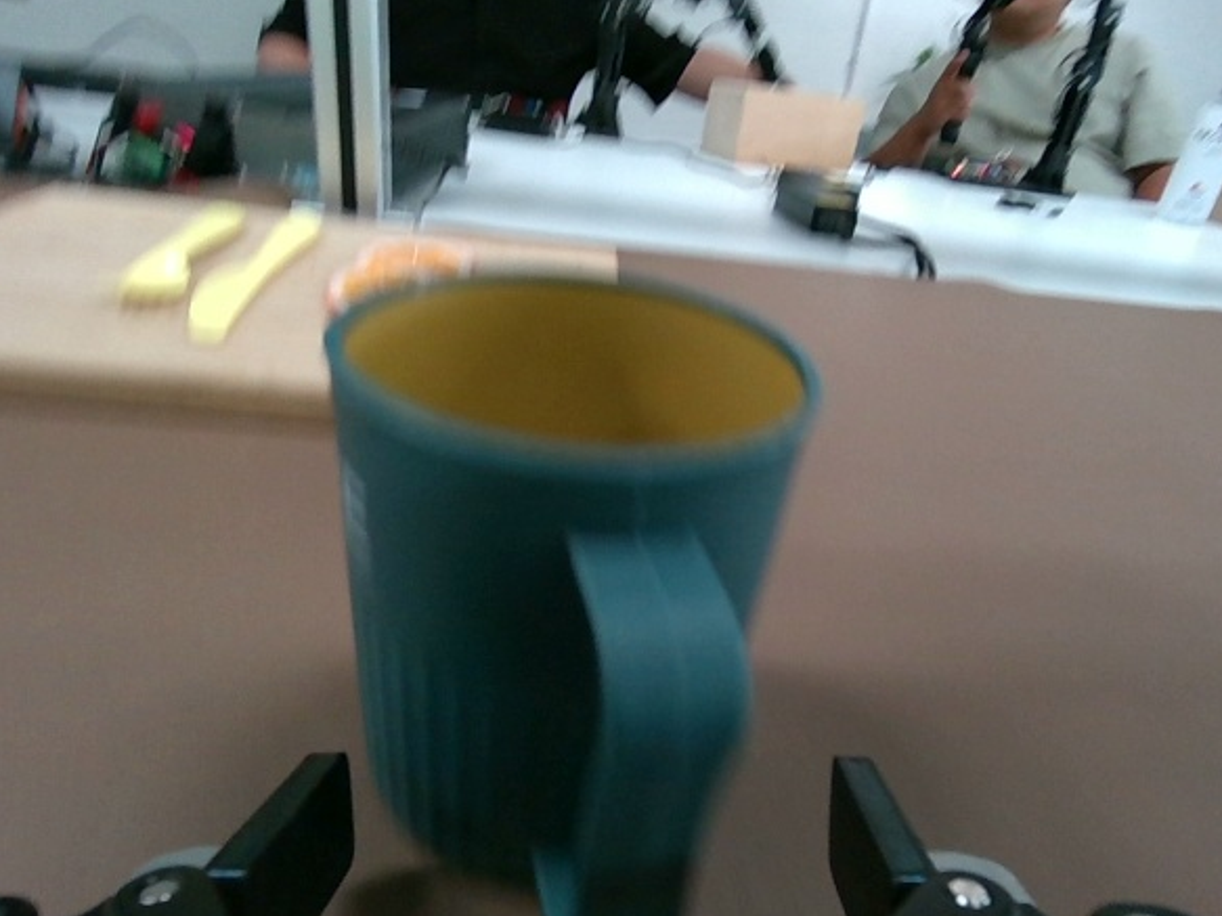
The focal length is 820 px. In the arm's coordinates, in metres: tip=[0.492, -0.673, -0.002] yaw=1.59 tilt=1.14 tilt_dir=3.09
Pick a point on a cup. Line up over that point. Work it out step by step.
Cup: pixel (638, 476)
Spot straight below the gripper: (589, 809)
Error right in the image: about -0.001 m
Error up in the image: about -0.026 m, after correcting for the viewing angle (in raw pixels, the point is above the landing spot)
Image right, in the arm's axes = (cos(yaw), sin(yaw)) = (cos(1.59), sin(1.59)) = (-0.019, 1.000)
Image up, in the arm's axes = (-sin(yaw), cos(yaw)) = (-1.000, -0.019)
Move = error right * image right + error up * image up = -0.001 * (-0.019, 1.000) + (-0.026) * (-1.000, -0.019) = (0.026, -0.001) m
New position = tip + move = (0.492, -0.673) + (0.026, -0.001) = (0.518, -0.674) m
Distance to move = sqrt(0.026^2 + (-0.001)^2) = 0.026 m
Lined up before the move (within 0.02 m)? 0.026 >= 0.02, so no
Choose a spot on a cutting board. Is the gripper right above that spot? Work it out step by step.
Cutting board: pixel (51, 330)
Spot straight below the gripper: (589, 809)
Error right in the image: about -0.212 m
Error up in the image: about 0.182 m
Image right, in the arm's axes = (cos(yaw), sin(yaw)) = (cos(1.59), sin(1.59)) = (-0.019, 1.000)
Image up, in the arm's axes = (-sin(yaw), cos(yaw)) = (-1.000, -0.019)
Move = error right * image right + error up * image up = -0.212 * (-0.019, 1.000) + 0.182 * (-1.000, -0.019) = (-0.178, -0.215) m
New position = tip + move = (0.492, -0.673) + (-0.178, -0.215) = (0.314, -0.888) m
Distance to move = sqrt((-0.178)^2 + (-0.215)^2) = 0.279 m
Lined up (within 0.02 m)? 0.279 >= 0.02, so no
